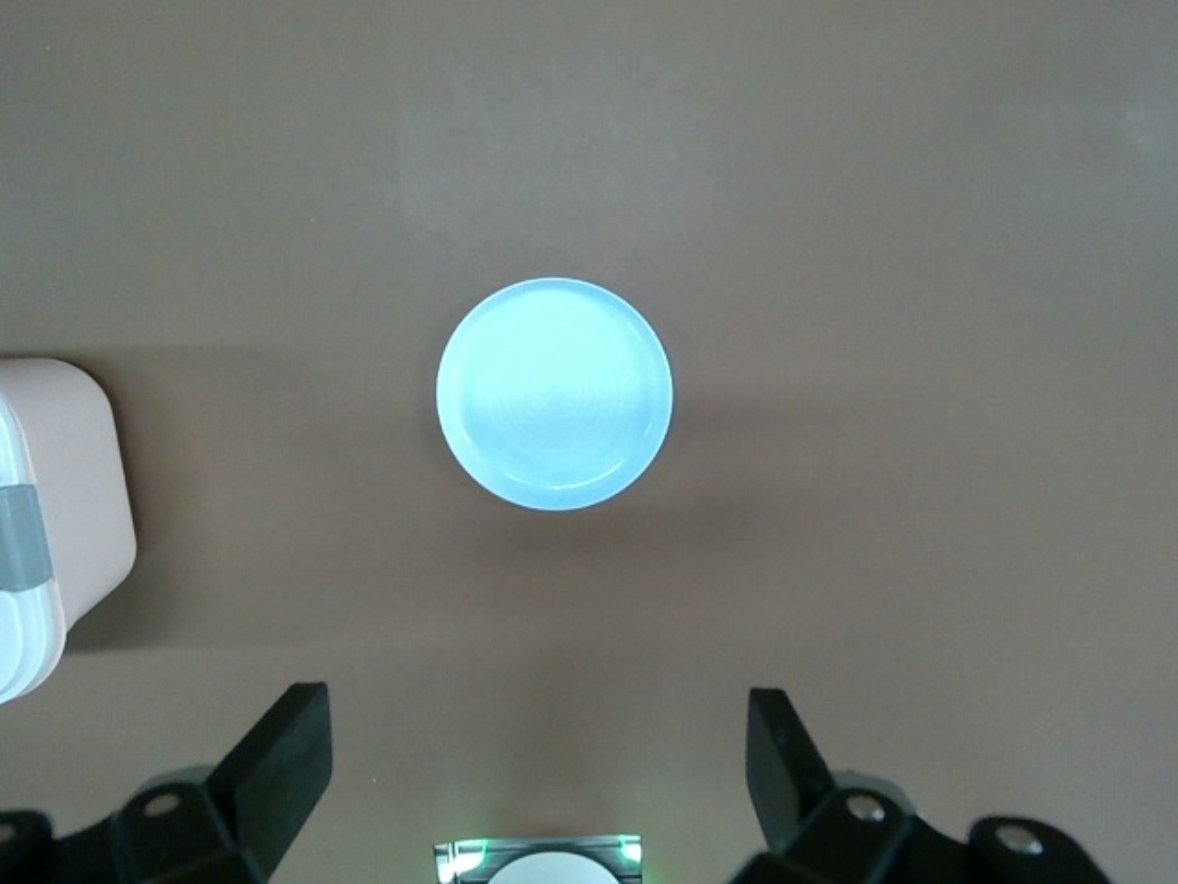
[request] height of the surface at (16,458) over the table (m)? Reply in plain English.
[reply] It's 0.147 m up.
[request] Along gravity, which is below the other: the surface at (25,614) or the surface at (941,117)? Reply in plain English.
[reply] It's the surface at (941,117).
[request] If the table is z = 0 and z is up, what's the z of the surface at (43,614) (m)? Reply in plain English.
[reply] Its height is 0.152 m.
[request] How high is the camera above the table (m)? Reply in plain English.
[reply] It's 0.570 m up.
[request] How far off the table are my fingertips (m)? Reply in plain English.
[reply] The tips are 0.425 m up.
